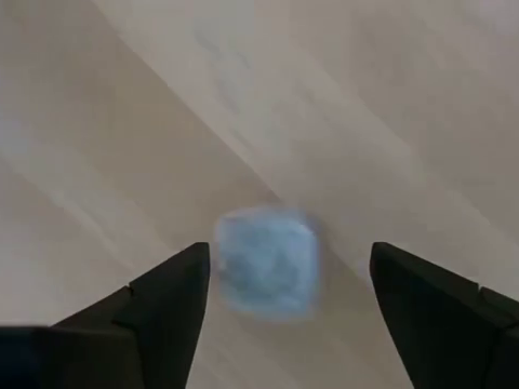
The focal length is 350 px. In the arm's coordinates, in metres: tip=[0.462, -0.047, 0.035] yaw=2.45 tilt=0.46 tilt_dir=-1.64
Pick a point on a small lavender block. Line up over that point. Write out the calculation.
Small lavender block: at (267, 263)
Where the gripper would land: (300, 247)
Error right in the picture ~ -0.012 m
Error up in the picture ~ -0.006 m
Picture right, in the arm's axes = (cos(yaw), sin(yaw)) = (cos(2.45), sin(2.45)) = (-0.770, 0.638)
Picture up, in the arm's axes = (-sin(yaw), cos(yaw)) = (-0.638, -0.770)
Move = error right * picture right + error up * picture up = -0.012 * (-0.770, 0.638) + (-0.006) * (-0.638, -0.770) = (0.013, -0.003) m
Goal = tip + move = (0.462, -0.047) + (0.013, -0.003) = (0.475, -0.050) m
Distance to move = sqrt(0.013**2 + (-0.003)**2) = 0.013 m
Lined up before moving (within 0.02 m)? 0.013 < 0.02, so yes
